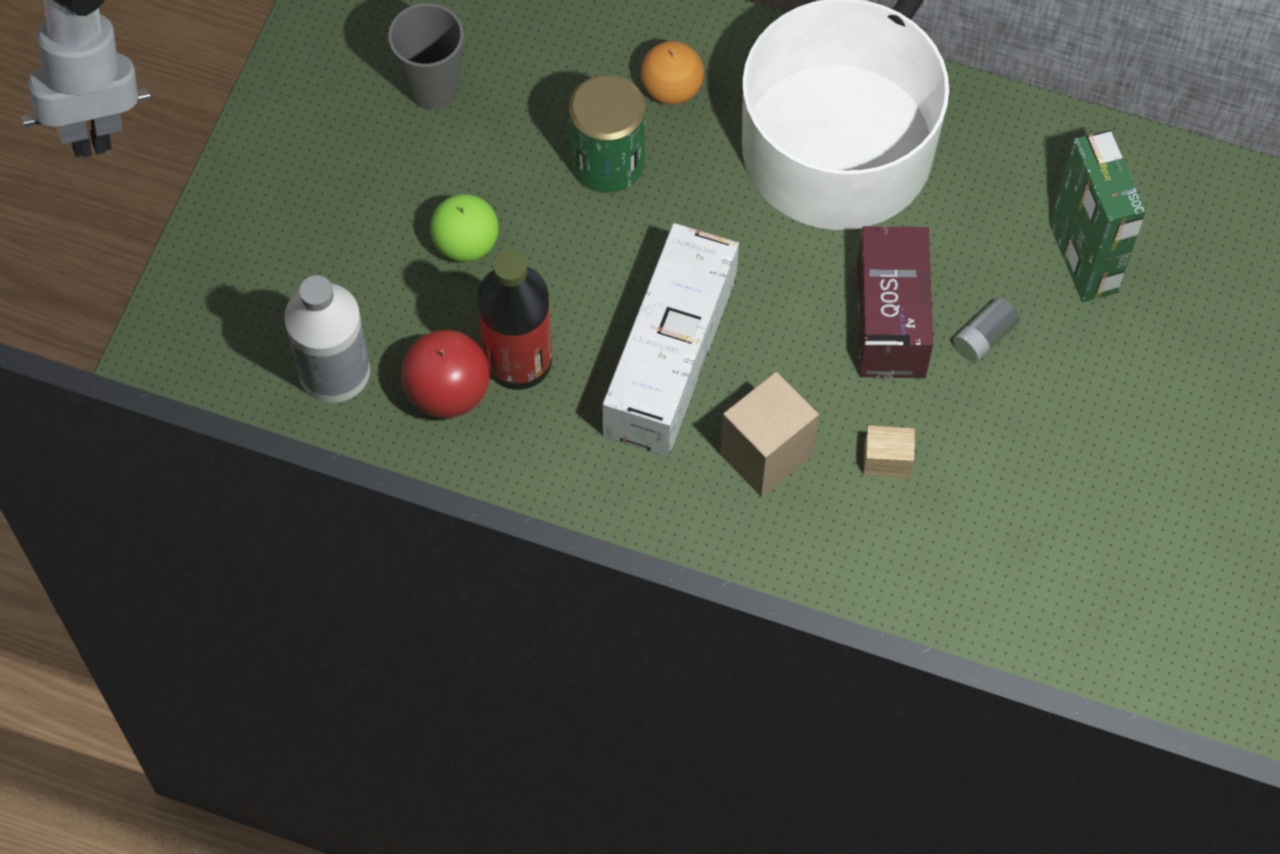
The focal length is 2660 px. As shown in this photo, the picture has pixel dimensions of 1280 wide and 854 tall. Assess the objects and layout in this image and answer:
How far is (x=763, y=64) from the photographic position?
265.9 cm

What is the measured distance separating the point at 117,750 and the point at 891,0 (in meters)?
1.32

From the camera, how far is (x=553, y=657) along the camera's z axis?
7.604ft

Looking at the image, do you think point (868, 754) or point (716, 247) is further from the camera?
point (716, 247)

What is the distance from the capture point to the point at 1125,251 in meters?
2.54

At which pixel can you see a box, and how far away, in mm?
(1096, 215), 2500 mm

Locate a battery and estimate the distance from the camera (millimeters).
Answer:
(986,329), 2568 millimeters

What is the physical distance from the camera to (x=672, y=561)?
8.204 feet

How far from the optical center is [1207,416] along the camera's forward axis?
256.5cm

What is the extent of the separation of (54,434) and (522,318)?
0.45 metres

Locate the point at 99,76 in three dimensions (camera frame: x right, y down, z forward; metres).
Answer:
(-0.483, -0.313, 2.376)

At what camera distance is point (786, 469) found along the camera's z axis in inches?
99.16

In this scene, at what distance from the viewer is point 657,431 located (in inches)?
98.50

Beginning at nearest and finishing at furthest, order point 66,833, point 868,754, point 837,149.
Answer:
point 868,754
point 837,149
point 66,833

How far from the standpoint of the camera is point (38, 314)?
3579 mm

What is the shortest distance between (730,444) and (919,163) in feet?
1.12

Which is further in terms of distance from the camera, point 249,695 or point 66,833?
point 66,833

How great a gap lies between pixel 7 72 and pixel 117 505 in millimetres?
1552

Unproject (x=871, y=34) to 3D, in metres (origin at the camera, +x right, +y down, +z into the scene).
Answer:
(0.232, -0.394, 2.670)
